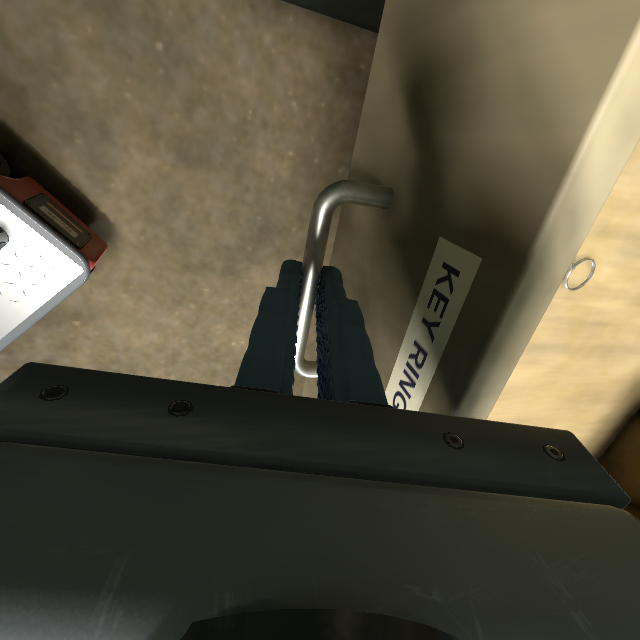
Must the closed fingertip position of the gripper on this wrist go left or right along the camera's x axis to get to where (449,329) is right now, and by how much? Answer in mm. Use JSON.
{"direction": "right", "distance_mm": 56}

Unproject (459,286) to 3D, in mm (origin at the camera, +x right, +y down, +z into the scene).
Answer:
(51, -12, 128)

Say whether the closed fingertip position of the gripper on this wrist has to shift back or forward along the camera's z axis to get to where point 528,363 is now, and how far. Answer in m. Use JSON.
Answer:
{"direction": "forward", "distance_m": 0.142}

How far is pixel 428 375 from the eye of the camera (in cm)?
14.3

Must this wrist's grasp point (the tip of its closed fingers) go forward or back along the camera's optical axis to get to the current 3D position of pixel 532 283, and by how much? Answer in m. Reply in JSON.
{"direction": "back", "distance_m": 0.101}

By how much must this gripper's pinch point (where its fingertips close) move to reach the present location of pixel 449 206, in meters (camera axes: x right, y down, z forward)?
(0.057, -0.021, -0.072)

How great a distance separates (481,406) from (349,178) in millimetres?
166

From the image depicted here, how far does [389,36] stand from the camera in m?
0.185

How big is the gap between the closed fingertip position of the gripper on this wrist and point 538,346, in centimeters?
26.3

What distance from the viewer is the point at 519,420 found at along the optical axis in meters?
0.397

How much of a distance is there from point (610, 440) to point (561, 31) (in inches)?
22.79

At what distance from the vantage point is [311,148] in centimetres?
89.1

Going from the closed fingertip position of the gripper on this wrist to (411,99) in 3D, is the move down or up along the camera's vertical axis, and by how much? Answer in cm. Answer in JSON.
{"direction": "up", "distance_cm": 8.1}

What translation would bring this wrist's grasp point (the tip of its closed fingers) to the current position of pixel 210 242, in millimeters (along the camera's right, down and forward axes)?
(-290, -187, 731)

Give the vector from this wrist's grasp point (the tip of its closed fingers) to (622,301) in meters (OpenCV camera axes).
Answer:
(0.305, 0.004, 0.134)

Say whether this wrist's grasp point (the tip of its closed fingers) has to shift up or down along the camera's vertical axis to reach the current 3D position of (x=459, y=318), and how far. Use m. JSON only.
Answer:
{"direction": "down", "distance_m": 0.022}

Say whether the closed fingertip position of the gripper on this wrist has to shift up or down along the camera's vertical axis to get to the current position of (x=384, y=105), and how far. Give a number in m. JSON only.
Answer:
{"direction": "up", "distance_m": 0.093}

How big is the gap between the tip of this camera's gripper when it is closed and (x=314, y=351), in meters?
0.093

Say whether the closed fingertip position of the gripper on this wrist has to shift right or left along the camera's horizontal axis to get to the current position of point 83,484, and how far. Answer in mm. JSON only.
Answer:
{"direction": "left", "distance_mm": 29}

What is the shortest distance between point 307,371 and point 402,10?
0.198 meters
